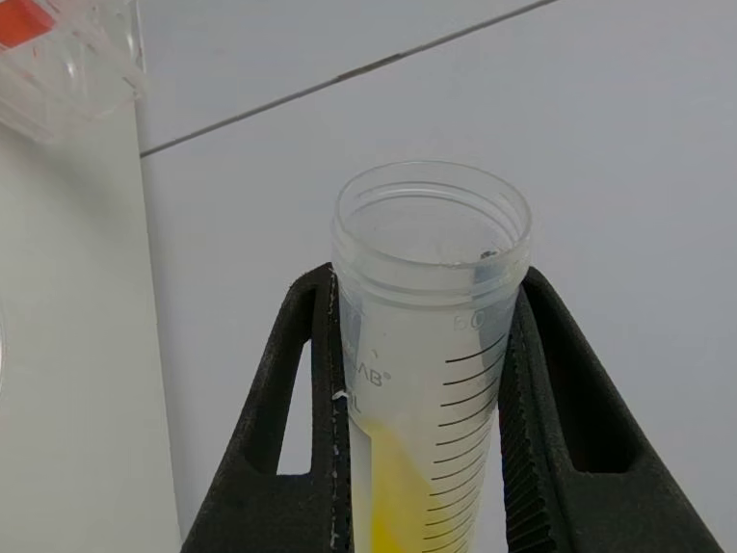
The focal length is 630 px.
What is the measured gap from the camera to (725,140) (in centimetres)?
34.5

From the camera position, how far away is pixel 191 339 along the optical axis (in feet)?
1.332

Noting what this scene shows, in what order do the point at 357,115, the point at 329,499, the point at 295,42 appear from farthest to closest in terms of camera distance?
the point at 295,42
the point at 357,115
the point at 329,499

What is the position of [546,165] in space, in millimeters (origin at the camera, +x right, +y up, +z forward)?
(103, 64, 369)

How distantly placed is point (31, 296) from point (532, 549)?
11.59 inches

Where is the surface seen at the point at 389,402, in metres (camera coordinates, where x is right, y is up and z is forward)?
(0.004, -0.023, 0.115)

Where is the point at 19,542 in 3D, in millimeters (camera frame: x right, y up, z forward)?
(-146, -111, 254)

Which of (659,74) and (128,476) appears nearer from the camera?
(128,476)

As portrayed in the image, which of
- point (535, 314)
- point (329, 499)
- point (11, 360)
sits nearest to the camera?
point (329, 499)

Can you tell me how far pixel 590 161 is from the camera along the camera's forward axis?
1.189ft

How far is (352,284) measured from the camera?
110mm

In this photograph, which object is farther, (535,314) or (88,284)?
(88,284)

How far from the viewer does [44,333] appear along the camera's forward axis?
0.306 m

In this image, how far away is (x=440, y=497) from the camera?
0.127m

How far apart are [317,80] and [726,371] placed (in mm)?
303

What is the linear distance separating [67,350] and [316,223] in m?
0.163

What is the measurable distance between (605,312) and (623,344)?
0.064ft

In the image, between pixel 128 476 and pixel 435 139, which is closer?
pixel 128 476

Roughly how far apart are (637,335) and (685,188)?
0.086m

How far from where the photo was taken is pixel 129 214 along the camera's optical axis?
1.366ft

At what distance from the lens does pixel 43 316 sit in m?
0.310

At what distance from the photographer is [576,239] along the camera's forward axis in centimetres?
35.2

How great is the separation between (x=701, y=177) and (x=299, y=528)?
0.339 meters
